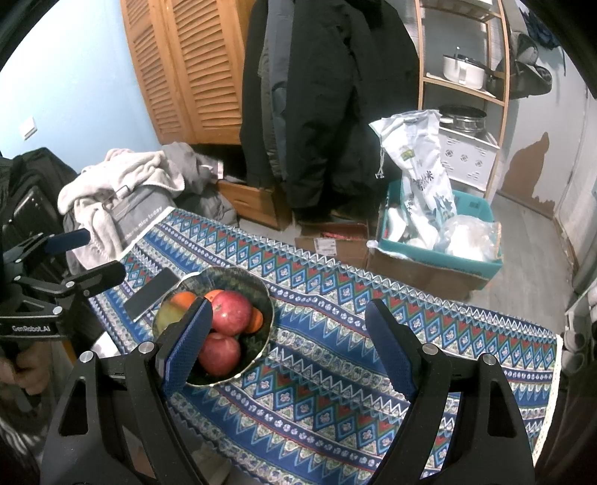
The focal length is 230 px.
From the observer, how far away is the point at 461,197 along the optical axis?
0.57m

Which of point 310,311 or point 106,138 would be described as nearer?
point 310,311

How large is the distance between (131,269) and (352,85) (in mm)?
751

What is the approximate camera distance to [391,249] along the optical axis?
514 millimetres

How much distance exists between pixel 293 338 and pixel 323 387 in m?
0.09

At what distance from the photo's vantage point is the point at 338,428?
25.1 cm

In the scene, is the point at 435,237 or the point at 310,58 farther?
the point at 435,237

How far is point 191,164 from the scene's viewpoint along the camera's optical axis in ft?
2.85

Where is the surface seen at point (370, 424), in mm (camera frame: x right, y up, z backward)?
(123, -276, -249)

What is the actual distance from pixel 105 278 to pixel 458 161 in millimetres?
827

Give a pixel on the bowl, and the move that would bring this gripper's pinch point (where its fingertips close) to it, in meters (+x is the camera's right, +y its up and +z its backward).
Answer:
[261, 291], offset (-0.049, -0.053, -0.274)

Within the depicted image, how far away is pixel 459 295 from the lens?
51.6cm

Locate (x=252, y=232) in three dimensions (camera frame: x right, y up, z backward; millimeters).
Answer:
(-175, 41, -1112)

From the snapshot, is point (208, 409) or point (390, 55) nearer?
point (208, 409)

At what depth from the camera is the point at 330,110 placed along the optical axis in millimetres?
486

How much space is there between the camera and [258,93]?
556mm

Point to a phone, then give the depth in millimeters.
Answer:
[151, 293], 470 millimeters

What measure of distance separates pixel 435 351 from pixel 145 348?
11.2cm

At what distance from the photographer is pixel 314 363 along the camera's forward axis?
1.048 feet
